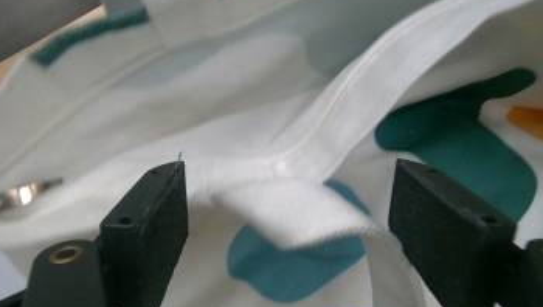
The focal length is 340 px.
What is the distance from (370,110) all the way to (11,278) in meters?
0.26

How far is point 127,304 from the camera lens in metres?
0.07

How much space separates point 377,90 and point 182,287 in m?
0.14

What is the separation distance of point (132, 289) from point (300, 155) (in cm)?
7.6

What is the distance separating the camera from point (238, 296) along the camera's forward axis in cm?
17.7

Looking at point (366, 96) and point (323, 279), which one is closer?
point (366, 96)

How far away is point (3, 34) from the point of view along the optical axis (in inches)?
57.09

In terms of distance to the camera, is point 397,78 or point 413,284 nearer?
point 413,284

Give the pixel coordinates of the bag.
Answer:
(236, 110)

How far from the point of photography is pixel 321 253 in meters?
0.18

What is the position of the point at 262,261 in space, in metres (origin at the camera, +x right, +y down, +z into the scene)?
(-0.005, 0.060, 0.184)

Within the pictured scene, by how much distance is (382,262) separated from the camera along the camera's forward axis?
100mm

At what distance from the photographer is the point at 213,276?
0.18m

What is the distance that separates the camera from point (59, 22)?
148.3 centimetres

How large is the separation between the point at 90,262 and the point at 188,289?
0.417 ft

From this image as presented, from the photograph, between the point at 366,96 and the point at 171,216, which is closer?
the point at 171,216

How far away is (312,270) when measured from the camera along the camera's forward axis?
18.1cm

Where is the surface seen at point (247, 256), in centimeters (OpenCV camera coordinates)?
(-1.4, 5.7, 18.5)
